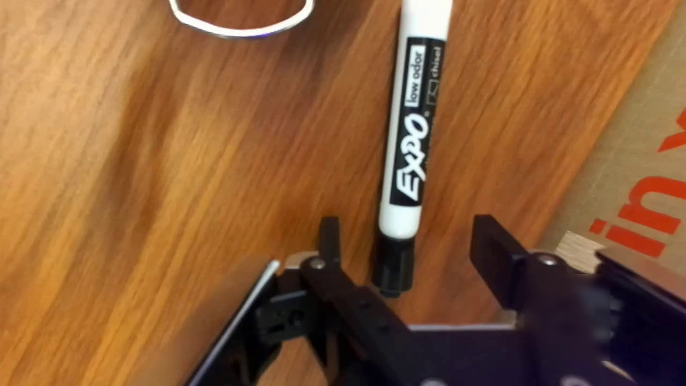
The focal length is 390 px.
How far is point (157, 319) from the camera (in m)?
0.161
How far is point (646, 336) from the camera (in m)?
0.105
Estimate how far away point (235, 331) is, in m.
0.094
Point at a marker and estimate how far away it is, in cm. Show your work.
Location: (403, 181)
Edges: (387, 144), (428, 149)
Apparent size = √((428 - 387)² + (149 - 144)²) = 41 px
Physical size ≈ 1.6 cm
Depth = focal length × physical size / apparent size = 390 × 1.6 / 41 = 15.2 cm
